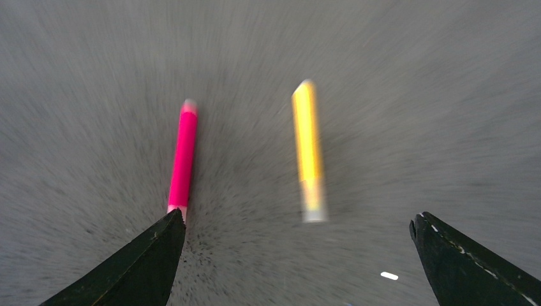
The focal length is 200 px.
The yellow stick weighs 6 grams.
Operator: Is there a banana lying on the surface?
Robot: No, there is no banana on the surface.
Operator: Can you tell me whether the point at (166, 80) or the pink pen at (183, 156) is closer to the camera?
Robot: pink pen at (183, 156)
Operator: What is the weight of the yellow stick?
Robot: 6 grams
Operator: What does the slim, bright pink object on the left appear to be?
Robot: A pink pen or crayon
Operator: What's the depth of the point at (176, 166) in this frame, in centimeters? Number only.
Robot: 17.4
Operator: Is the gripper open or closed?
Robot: The gripper is open.
